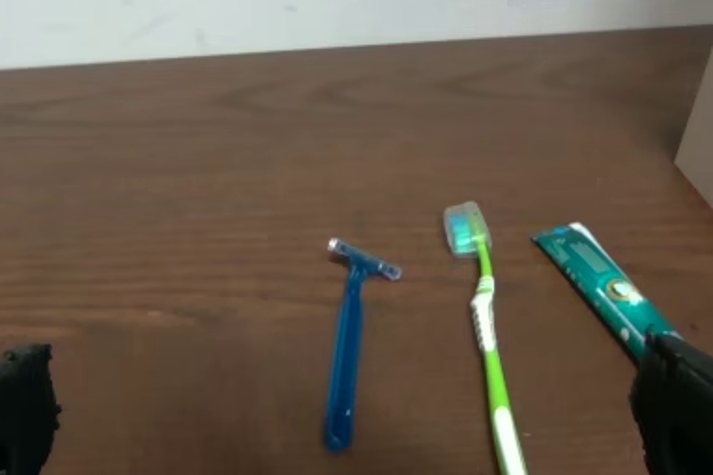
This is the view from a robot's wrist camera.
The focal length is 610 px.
[request] If the hand keeps moving straight where it points, how far until the fingertips are level with the toothbrush near (466, 230)? In cm, please.
[reply] About 23.3 centimeters.
[request] How far left or right of the fingertips is the blue razor? In cm, please.
[reply] For the blue razor: 2.1 centimeters right.
[request] Am I, at my fingertips, closer than 62 centimeters to the teal toothpaste tube? Yes or no?
[reply] yes
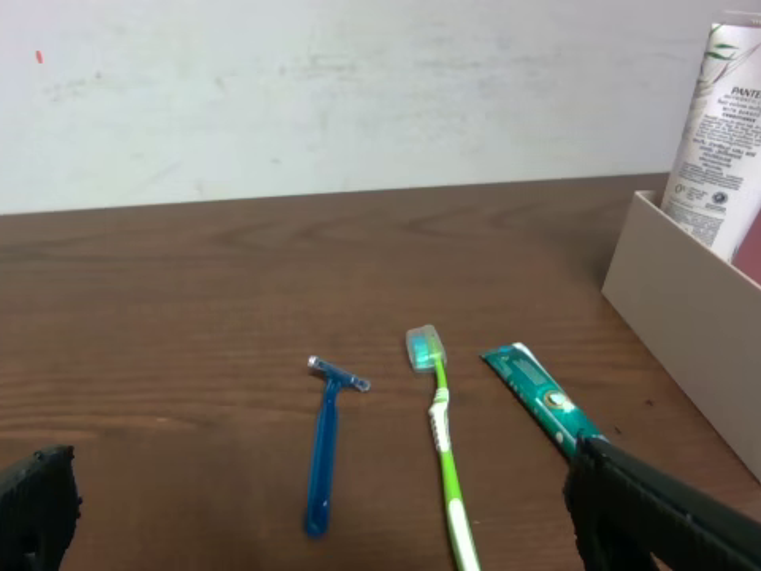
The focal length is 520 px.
[request] If the hand keeps moving straight where it points, how far until the fingertips are level with the toothbrush near (425, 349)? In cm, please.
[reply] About 23.3 centimeters.
[request] How far left or right of the fingertips is the blue razor? In cm, please.
[reply] For the blue razor: 2.1 centimeters right.
[request] Am I, at my fingertips, closer than 10 centimeters to the teal toothpaste tube? Yes or no?
[reply] no
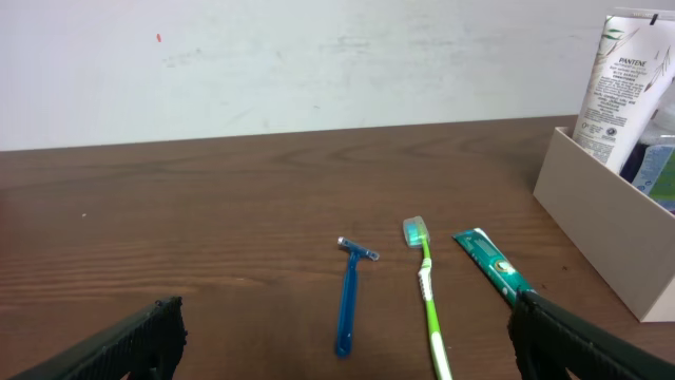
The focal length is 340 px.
[request] If the hand keeps moving straight where it points, how far until the fingertips are level with the blue razor? In cm, please.
[reply] About 21.5 centimeters.
[request] How far left or right of the fingertips is the toothbrush near (416, 232)? In cm, please.
[reply] For the toothbrush near (416, 232): 8.0 centimeters right.
[request] Am I, at my fingertips, closer than 60 centimeters to the teal toothpaste tube? Yes or no?
[reply] yes
